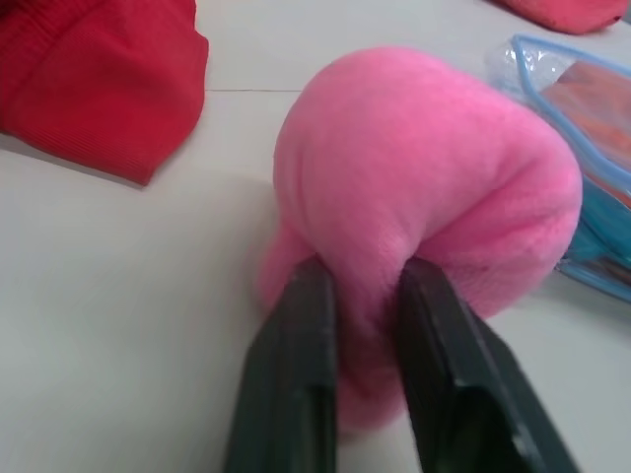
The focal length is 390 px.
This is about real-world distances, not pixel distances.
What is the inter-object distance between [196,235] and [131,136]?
0.172ft

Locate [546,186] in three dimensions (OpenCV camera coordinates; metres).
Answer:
(0.049, -0.011, 0.082)

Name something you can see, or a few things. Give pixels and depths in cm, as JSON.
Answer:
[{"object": "pink plush ball", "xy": [424, 187], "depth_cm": 7.7}]

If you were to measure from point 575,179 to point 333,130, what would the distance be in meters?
0.055

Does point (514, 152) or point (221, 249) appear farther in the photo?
point (221, 249)

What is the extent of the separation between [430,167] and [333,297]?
0.105 feet

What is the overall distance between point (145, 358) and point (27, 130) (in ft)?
0.340

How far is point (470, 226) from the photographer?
3.39 inches

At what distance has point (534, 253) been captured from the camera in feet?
0.278

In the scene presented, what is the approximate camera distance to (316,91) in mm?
88

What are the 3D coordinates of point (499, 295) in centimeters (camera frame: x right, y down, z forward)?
(4.3, 1.3, 9.1)

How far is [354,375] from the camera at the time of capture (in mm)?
84

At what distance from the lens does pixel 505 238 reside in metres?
0.086

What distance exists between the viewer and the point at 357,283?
76 mm

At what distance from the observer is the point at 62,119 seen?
14.7 centimetres

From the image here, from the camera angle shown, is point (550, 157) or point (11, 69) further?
point (11, 69)

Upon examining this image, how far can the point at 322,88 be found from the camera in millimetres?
87
